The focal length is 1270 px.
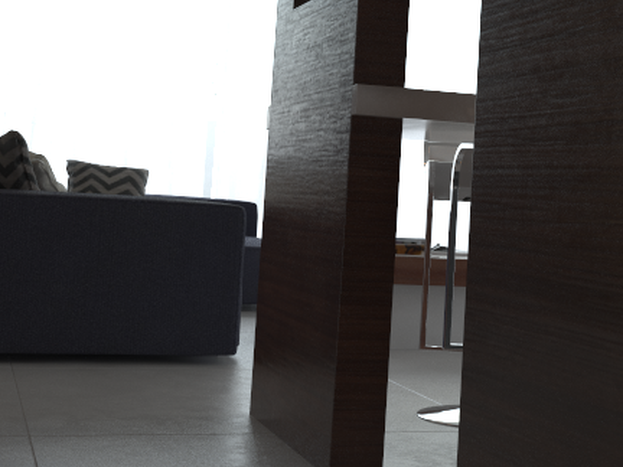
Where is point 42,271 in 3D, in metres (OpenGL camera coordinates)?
(-0.80, -0.11, -3.94)

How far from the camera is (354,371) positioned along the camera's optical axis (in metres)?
2.53

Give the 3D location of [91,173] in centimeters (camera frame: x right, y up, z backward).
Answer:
(-110, 31, -657)

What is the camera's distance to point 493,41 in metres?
1.81

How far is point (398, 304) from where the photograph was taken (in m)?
4.73

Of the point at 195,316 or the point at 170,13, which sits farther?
the point at 170,13

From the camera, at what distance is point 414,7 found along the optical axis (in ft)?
25.2

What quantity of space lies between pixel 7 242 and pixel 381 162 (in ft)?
5.70

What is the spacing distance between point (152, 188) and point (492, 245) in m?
5.69

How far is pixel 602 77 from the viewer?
4.86 feet

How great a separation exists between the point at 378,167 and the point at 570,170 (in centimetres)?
98

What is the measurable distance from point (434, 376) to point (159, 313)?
34.4 inches

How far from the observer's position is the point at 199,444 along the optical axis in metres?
2.81

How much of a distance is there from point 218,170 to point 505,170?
5846 mm

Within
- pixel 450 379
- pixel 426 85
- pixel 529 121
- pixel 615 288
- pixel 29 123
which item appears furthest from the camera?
pixel 426 85

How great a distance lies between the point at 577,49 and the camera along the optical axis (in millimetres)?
1546

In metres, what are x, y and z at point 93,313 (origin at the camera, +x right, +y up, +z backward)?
(-0.65, -0.23, -3.98)

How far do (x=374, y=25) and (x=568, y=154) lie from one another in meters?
1.02

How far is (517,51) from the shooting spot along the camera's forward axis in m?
1.73

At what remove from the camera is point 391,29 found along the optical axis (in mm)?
2516

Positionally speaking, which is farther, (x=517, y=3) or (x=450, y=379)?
(x=450, y=379)

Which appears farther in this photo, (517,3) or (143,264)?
(143,264)

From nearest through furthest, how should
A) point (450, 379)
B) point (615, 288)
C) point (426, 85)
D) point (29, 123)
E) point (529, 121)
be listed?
point (615, 288) < point (529, 121) < point (450, 379) < point (29, 123) < point (426, 85)
